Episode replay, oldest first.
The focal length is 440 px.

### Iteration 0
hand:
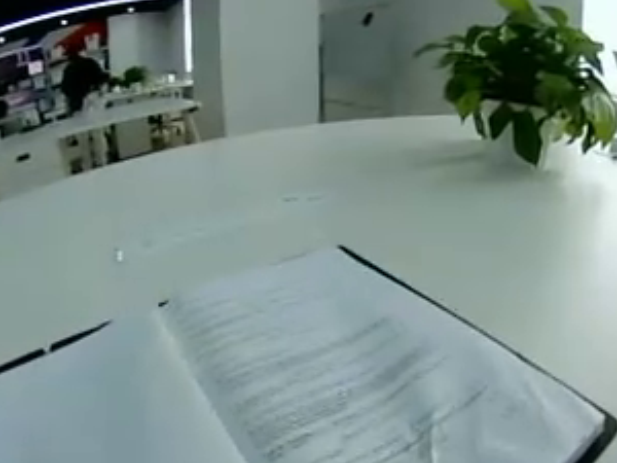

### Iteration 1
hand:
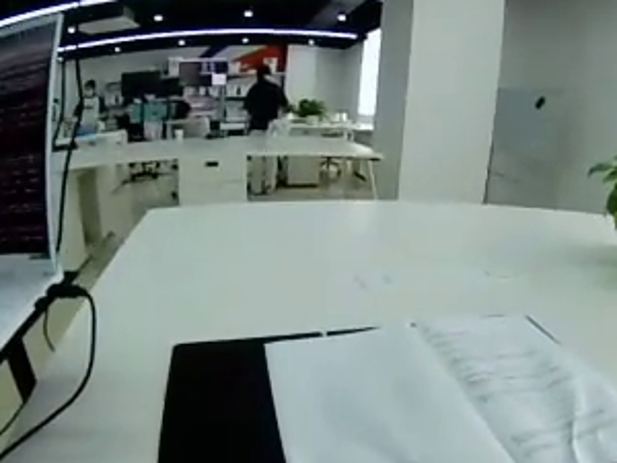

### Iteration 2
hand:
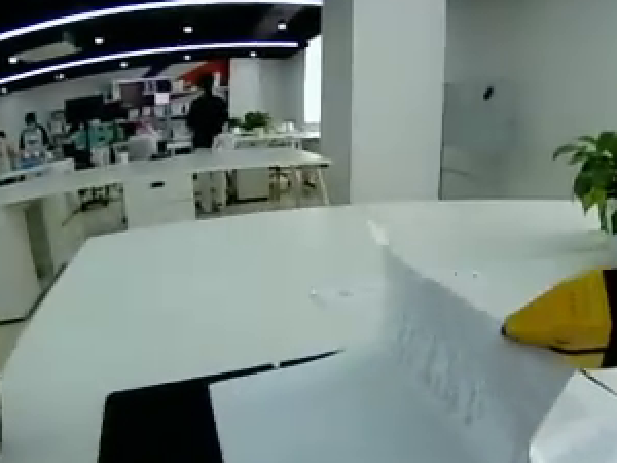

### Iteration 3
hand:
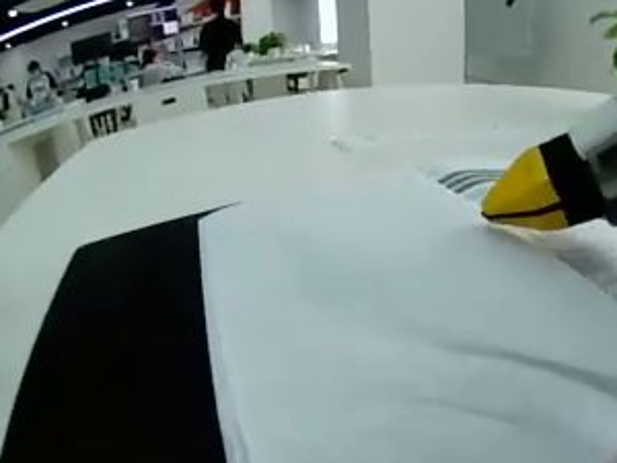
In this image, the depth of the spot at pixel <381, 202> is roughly 31.2 cm.
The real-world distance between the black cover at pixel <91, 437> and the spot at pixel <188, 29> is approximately 544.1 cm.
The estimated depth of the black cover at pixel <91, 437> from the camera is 15.0 cm.
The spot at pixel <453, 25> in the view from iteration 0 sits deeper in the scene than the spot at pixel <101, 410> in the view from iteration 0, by 236.3 cm.
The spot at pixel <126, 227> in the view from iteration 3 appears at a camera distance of 35.9 cm.
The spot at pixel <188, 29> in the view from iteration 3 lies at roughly 473.9 cm from the camera.
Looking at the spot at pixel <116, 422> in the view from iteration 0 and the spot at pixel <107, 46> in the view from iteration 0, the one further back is the spot at pixel <107, 46> in the view from iteration 0.
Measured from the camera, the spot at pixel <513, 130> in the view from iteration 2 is 308.9 cm away.
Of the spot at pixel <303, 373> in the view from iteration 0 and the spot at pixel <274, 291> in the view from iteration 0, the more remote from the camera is the spot at pixel <274, 291> in the view from iteration 0.
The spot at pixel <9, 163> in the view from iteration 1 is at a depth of 34.1 cm.
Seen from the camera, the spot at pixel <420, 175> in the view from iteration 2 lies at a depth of 318.4 cm.
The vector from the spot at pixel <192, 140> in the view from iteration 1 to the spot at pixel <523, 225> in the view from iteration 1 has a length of 267.1 cm.
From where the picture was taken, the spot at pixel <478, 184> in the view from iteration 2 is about 353.0 cm away.
